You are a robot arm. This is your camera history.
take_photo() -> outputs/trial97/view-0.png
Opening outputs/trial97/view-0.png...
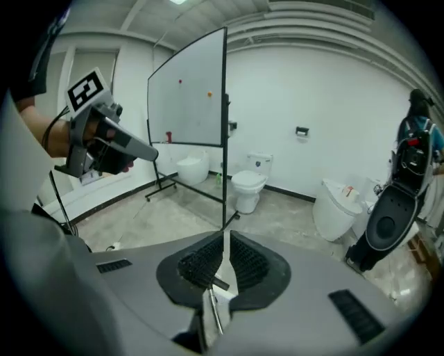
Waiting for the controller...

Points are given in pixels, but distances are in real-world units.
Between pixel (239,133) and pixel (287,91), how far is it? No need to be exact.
About 1047 millimetres.
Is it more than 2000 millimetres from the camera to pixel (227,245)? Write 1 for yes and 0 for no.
0
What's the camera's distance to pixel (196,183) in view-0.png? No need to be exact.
I'd estimate 1982 millimetres.
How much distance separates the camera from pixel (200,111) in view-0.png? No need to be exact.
Close to 659 millimetres.
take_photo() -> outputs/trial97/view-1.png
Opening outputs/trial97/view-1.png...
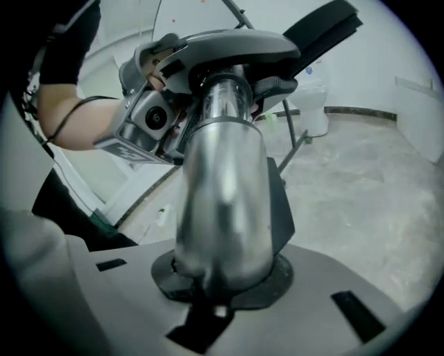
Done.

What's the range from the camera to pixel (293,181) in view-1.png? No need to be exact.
Its depth is about 514 millimetres.
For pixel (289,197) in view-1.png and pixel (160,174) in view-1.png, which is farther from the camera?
pixel (160,174) in view-1.png
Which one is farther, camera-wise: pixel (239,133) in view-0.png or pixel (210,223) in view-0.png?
Pixel (239,133) in view-0.png is further.
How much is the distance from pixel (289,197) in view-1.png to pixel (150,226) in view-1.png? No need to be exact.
They're about 1203 millimetres apart.
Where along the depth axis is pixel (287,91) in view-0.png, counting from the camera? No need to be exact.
That's 1141 millimetres.
